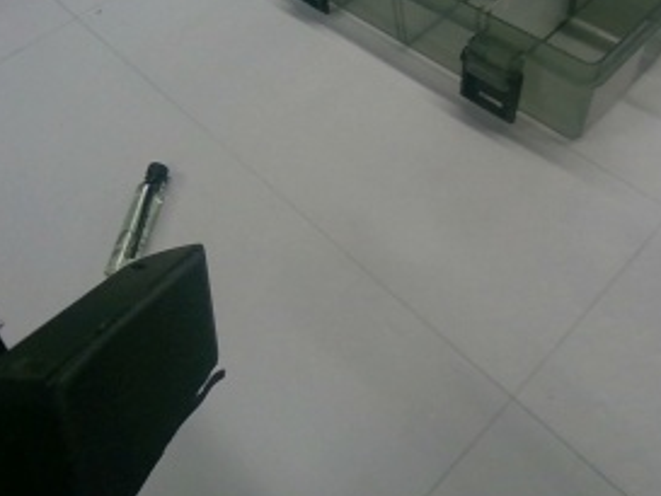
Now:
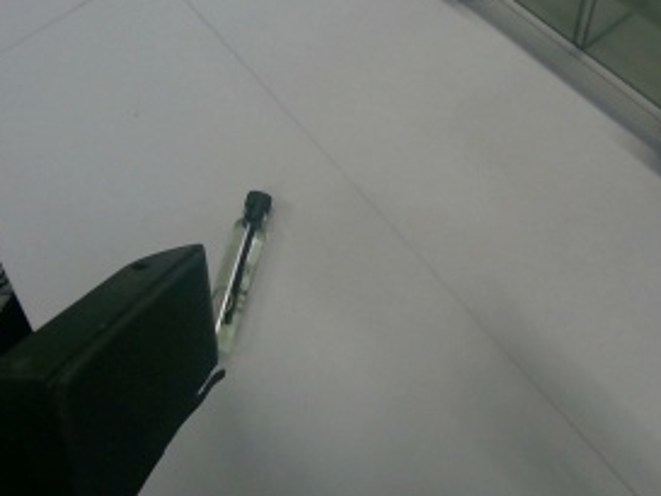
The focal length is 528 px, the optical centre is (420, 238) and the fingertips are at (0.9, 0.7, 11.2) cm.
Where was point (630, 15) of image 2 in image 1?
[441, 20]
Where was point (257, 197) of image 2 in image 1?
[155, 166]
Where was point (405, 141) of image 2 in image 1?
[275, 121]
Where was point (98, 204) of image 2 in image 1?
[29, 191]
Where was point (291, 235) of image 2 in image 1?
[185, 196]
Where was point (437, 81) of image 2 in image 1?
[299, 77]
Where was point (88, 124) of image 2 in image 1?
[22, 135]
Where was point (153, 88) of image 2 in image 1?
[76, 105]
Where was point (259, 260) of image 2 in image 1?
[158, 214]
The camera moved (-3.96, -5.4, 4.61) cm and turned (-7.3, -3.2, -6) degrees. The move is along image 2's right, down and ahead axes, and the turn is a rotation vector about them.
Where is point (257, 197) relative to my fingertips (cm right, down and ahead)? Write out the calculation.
Same point in image 1: (155, 166)
Lens distortion: small
Without the rotation = (155, 166) rotated by (7.3, 3.2, 6) degrees = (196, 73)
Parallax in y = 73 - 197 = -124 px
Pixels from centre = 73 - 238 = -165 px
Depth = (focal length × move down - pixels from centre × move ahead) / parallax = (528 × (-5.4) - (-165) × 4.61) / (-124) = (-2851.2 - (-760.65)) / (-124) = -2090.55 / (-124) = 16.9 cm
Right of the camera = (x - centre x) × depth / focal length = (257 - 420) × 16.9 / 528 = -5.2 cm
Down from the camera = (y - centre y) × depth / focal length = (197 - 238) × 16.9 / 528 = -1.3 cm
From the fingertips = (right, down, depth) - fingertips = (-5.2, -1.3, 16.9) - (0.9, 0.7, 11.2) = (-6.1, -2.0, 5.7) cm
Would closing now pinch that exact spot? no
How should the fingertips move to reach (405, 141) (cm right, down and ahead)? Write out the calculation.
Same point in image 1: (275, 121)
Lens distortion: small
Without the rotation = (275, 121) rotated by (7.3, 3.2, 6) degrees = (318, 37)
Parallax in y = 37 - 141 = -104 px
Pixels from centre = 37 - 238 = -201 px
Depth = (focal length × move down - pixels from centre × move ahead) / parallax = (528 × (-5.4) - (-201) × 4.61) / (-104) = (-2851.2 - (-926.61)) / (-104) = -1924.59 / (-104) = 18.5 cm
Right of the camera = (x - centre x) × depth / focal length = (405 - 420) × 18.5 / 528 = -0.5 cm
Down from the camera = (y - centre y) × depth / focal length = (141 - 238) × 18.5 / 528 = -3.4 cm
From the fingertips = (right, down, depth) - fingertips = (-0.5, -3.4, 18.5) - (0.9, 0.7, 11.2) = (-1.4, -4.1, 7.3) cm
Would closing now pinch that exact spot? no
